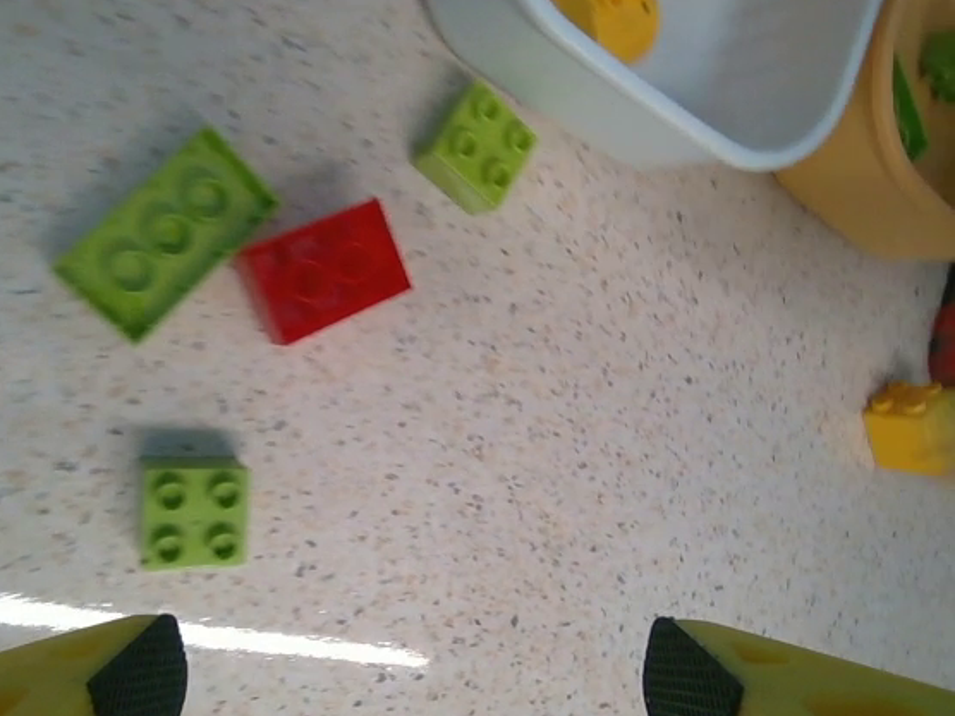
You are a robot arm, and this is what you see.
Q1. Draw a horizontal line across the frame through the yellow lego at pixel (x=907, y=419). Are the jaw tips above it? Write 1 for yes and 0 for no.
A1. 0

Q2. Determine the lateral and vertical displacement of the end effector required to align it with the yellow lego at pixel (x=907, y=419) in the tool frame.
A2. 25.9cm to the right / 9.2cm down

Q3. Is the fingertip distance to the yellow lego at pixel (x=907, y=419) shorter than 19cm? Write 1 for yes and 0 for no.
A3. 0

